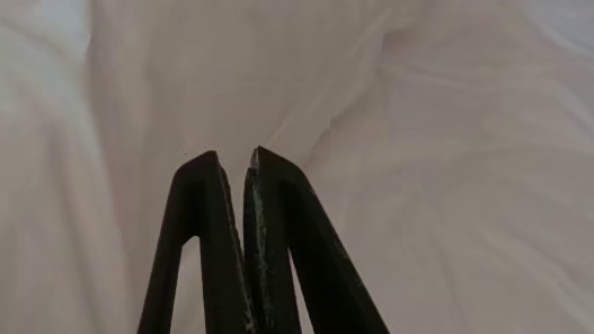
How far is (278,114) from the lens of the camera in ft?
1.529

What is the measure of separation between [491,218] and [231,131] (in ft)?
0.840

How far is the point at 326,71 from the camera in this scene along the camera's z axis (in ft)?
1.761

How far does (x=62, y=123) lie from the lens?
0.301 meters

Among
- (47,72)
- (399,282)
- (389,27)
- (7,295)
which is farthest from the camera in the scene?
(389,27)

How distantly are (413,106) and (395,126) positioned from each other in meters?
0.042

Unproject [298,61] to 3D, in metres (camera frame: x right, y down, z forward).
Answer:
(-0.002, -0.069, 0.492)

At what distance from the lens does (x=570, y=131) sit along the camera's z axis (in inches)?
27.30

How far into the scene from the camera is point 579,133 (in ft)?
2.281

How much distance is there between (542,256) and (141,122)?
34.2cm

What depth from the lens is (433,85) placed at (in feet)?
2.402

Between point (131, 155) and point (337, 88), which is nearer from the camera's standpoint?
point (131, 155)

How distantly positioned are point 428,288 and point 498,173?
16.1 cm

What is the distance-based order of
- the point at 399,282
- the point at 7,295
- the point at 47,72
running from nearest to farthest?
the point at 7,295
the point at 47,72
the point at 399,282

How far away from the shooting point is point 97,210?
0.297m

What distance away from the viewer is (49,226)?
10.84 inches

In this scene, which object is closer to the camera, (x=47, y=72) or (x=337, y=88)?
(x=47, y=72)

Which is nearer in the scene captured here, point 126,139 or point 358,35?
point 126,139

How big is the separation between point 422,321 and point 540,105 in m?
0.319

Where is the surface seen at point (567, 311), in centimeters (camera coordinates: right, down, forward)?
(17.9, 9.9, 51.7)

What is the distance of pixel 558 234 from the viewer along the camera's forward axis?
57.8cm

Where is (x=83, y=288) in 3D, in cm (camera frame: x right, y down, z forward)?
(-8.5, 4.8, 27.7)

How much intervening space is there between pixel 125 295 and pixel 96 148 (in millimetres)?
64
